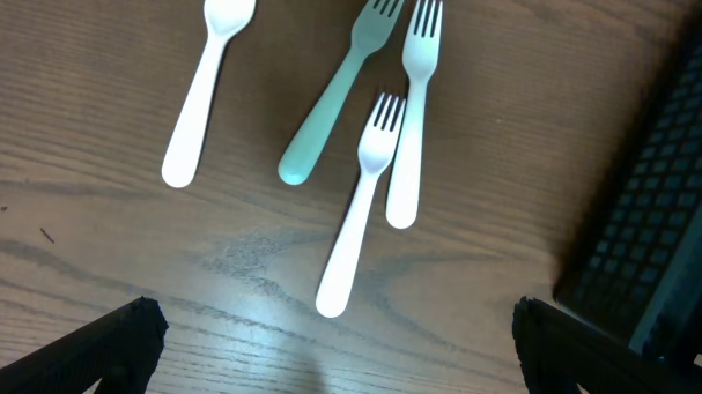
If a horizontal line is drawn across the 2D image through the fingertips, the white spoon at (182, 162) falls above it.
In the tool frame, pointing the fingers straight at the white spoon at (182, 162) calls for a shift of 10.5 centimeters to the left and 2.7 centimeters down.
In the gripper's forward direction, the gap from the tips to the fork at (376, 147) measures 18.1 centimeters.
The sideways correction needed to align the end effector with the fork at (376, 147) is 3.0 centimeters to the right.
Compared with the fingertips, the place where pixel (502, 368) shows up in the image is lower.
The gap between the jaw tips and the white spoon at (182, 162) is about 20.1 centimeters.
